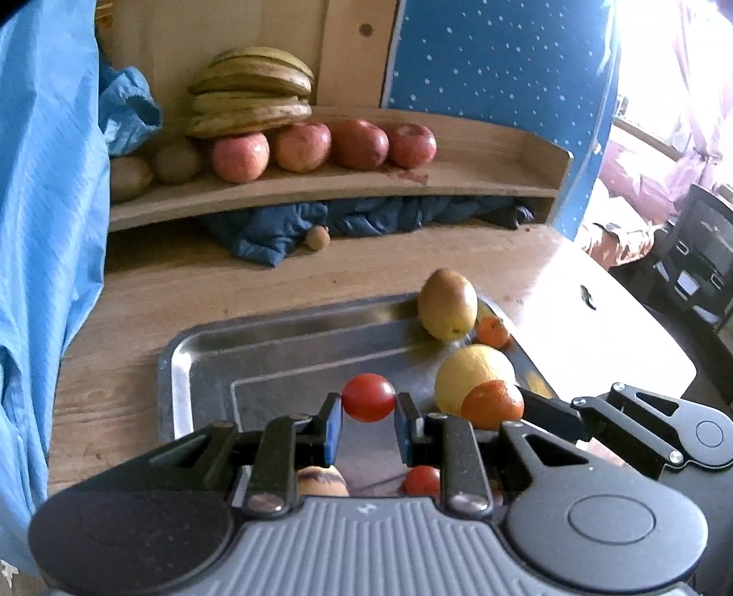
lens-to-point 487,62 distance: 16 inches
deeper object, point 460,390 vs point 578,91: Point 578,91
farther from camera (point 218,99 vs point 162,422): Point 218,99
